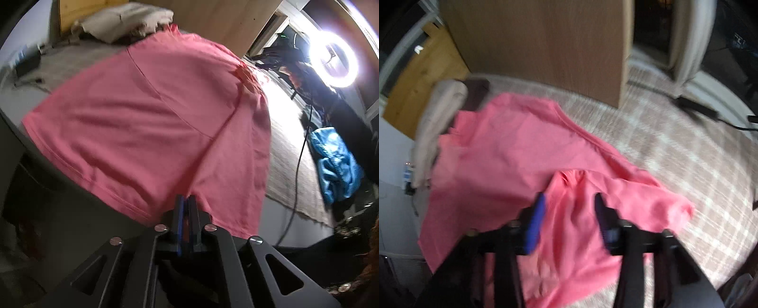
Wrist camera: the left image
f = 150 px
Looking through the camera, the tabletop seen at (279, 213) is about 7.5 inches away.
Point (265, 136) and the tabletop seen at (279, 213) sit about 5.5 inches from each other.
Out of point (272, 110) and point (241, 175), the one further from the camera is point (272, 110).
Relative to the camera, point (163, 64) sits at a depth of 9.1 inches.
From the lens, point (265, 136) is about 9.6 inches away.
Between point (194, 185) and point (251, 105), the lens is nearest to point (194, 185).
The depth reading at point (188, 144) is 7.0 inches.
